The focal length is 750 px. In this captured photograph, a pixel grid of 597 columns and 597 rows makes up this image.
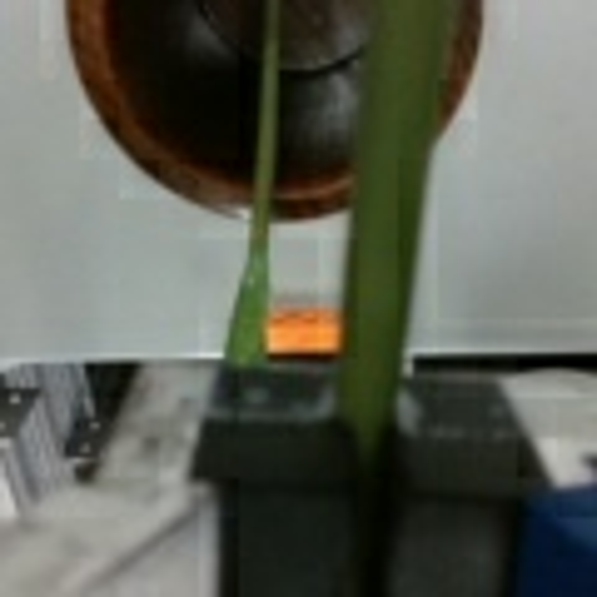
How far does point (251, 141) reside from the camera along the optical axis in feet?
0.709

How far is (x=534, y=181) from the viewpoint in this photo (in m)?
0.335

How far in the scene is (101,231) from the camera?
355mm

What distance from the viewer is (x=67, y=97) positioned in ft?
1.059

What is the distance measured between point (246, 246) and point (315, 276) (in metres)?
0.036

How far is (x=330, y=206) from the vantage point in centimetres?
18.3

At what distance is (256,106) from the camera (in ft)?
0.819

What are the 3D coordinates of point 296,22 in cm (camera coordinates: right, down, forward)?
(-1.0, -11.2, 28.5)

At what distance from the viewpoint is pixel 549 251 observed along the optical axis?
35.3cm

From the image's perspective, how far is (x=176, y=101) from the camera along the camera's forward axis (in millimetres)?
207

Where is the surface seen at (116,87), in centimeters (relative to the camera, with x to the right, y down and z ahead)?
(-4.6, -5.3, 17.1)

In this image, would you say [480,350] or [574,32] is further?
[480,350]

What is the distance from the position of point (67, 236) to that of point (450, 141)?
182 mm

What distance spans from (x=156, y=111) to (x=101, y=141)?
0.513 ft

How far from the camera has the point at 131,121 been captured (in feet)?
0.573

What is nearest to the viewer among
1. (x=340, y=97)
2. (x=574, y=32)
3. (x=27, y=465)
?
(x=340, y=97)

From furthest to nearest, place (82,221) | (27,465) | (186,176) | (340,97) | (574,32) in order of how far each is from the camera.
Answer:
(27,465), (82,221), (574,32), (340,97), (186,176)

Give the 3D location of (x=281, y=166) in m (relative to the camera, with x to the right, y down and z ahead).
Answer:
(-0.011, -0.041, 0.198)

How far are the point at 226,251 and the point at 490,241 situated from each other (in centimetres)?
12.4

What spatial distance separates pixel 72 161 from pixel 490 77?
0.604ft

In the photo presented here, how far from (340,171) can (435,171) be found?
0.159 metres

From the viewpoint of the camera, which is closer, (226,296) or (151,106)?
(151,106)
